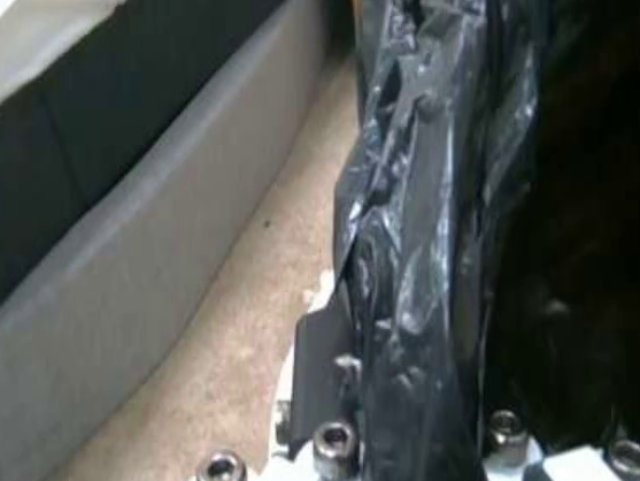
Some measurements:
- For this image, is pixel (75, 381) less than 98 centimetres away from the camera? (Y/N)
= Y.
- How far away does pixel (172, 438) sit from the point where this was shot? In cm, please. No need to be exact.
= 61
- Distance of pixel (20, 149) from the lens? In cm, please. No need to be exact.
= 54
